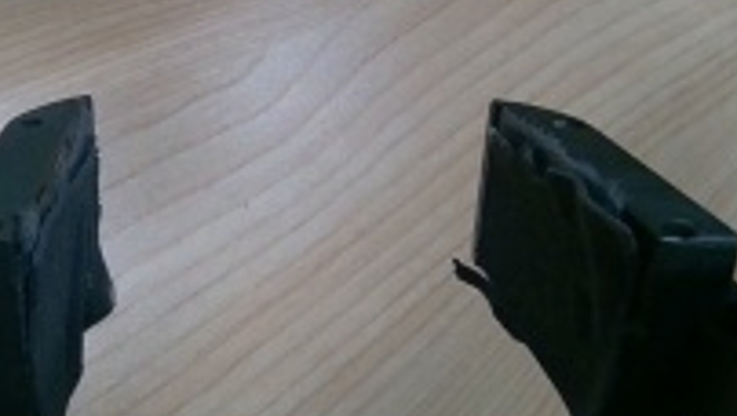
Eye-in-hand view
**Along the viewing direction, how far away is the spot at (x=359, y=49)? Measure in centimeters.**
21.3 centimeters

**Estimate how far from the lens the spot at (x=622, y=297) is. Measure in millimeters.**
82 millimeters

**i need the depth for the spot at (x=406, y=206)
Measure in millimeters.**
201 millimeters

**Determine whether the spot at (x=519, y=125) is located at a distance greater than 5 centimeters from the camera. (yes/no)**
yes

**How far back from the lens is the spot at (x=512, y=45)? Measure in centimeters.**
24.4 centimeters

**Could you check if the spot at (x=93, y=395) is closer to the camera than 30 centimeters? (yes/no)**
yes

